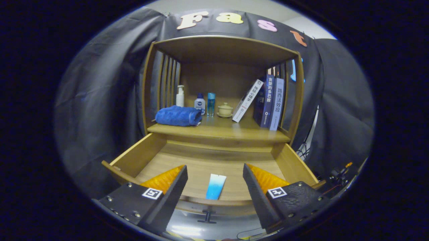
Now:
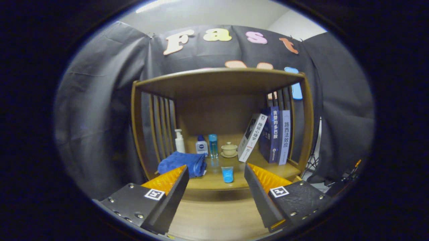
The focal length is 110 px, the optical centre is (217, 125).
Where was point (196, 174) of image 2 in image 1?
[190, 122]
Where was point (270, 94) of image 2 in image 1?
[269, 69]
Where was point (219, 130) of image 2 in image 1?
[218, 93]
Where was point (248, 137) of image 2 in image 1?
[244, 99]
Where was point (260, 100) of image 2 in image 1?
[260, 74]
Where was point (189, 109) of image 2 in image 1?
[193, 72]
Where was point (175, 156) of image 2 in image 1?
[174, 107]
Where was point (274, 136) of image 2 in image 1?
[268, 100]
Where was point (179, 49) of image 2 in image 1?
[192, 25]
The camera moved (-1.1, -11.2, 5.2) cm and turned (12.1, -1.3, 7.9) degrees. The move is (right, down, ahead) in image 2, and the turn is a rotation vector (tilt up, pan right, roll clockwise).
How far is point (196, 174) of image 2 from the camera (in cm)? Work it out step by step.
Match in image 1: (190, 122)
Lens distortion: too large to triangulate
Depth ≈ 32.8 cm
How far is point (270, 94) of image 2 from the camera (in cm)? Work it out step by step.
Match in image 1: (269, 69)
Lens distortion: too large to triangulate
Depth ≈ 55.4 cm
